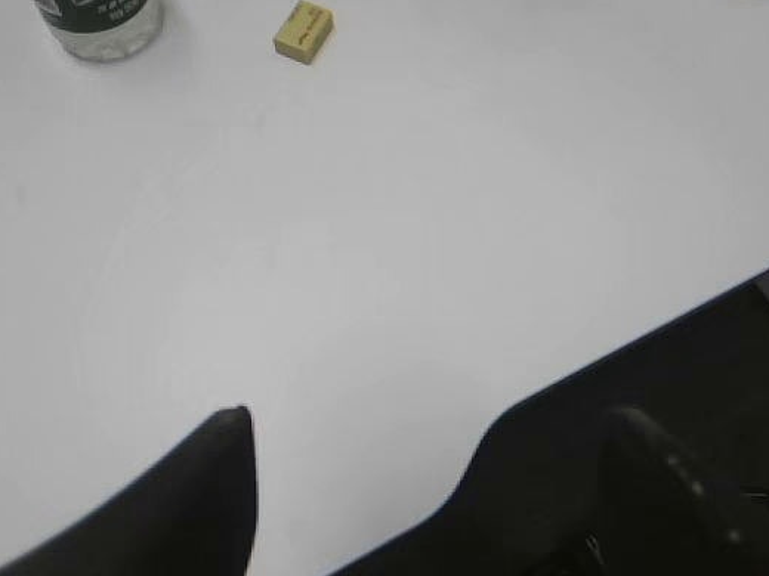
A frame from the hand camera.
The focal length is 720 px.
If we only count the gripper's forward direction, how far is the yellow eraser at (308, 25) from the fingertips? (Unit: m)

Approximately 0.326 meters

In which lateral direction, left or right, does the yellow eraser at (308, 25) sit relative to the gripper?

Left

